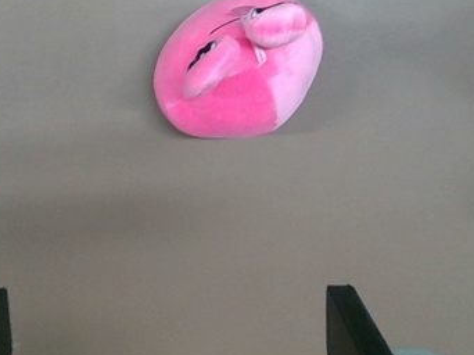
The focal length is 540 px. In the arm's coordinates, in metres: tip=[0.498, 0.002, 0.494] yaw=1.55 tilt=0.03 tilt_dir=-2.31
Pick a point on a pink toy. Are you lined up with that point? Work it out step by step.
Pink toy: at (239, 68)
Going straight down, the gripper lands at: (198, 120)
Error right in the picture ≈ 0.039 m
Error up in the picture ≈ 0.056 m
Picture right, in the arm's axes = (cos(yaw), sin(yaw)) = (cos(1.55), sin(1.55)) = (0.021, 1.000)
Picture up, in the arm's axes = (-sin(yaw), cos(yaw)) = (-1.000, 0.021)
Move = error right * picture right + error up * picture up = 0.039 * (0.021, 1.000) + 0.056 * (-1.000, 0.021) = (-0.055, 0.040) m
Goal = tip + move = (0.498, 0.002) + (-0.055, 0.040) = (0.443, 0.042) m
Length of the move = sqrt((-0.055)^2 + 0.040^2) = 0.068 m
Lined up (within 0.02 m)? 0.068 >= 0.02, so no
